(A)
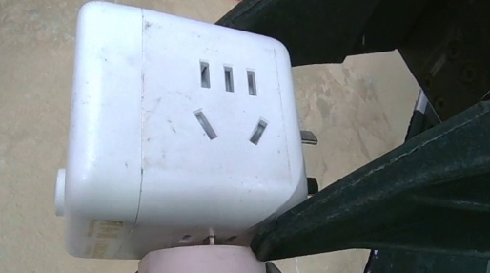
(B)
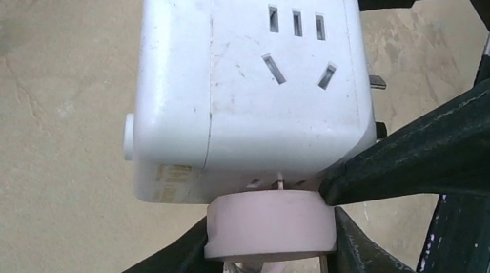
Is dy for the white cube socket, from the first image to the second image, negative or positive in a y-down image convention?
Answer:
Negative.
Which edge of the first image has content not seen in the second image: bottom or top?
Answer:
Top.
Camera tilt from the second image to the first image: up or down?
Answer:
Up.
